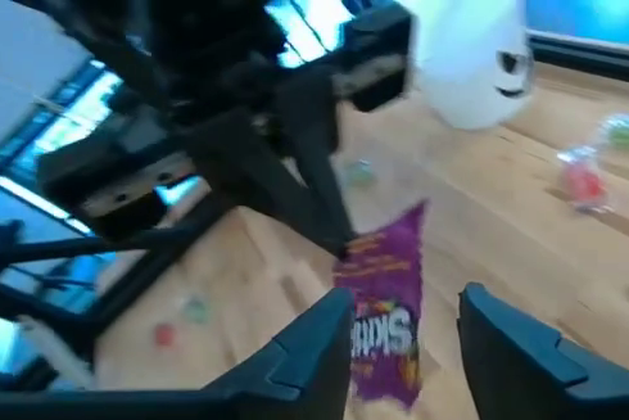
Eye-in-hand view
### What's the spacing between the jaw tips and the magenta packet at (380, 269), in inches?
1.8 in.

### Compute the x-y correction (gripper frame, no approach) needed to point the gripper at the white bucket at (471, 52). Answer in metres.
0.084 m right and 0.076 m up.

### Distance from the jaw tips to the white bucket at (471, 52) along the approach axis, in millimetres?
325 mm.

